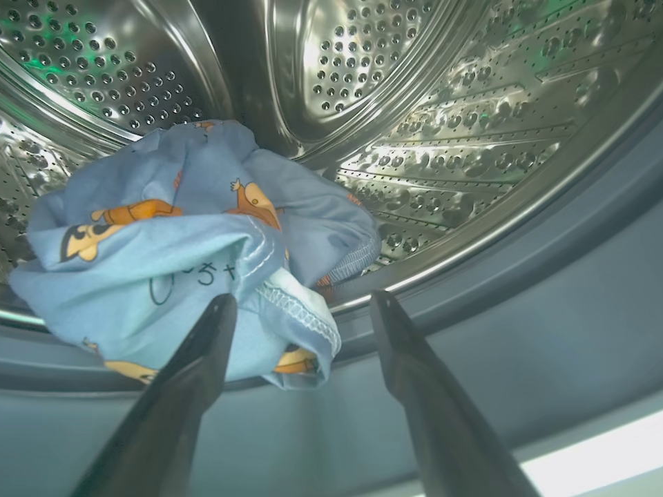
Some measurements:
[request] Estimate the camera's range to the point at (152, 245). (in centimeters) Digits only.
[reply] 12.6
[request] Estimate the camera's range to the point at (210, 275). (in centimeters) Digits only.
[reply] 12.9
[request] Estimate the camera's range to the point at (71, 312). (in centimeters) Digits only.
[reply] 12.6
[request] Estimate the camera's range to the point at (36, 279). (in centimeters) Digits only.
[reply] 12.7
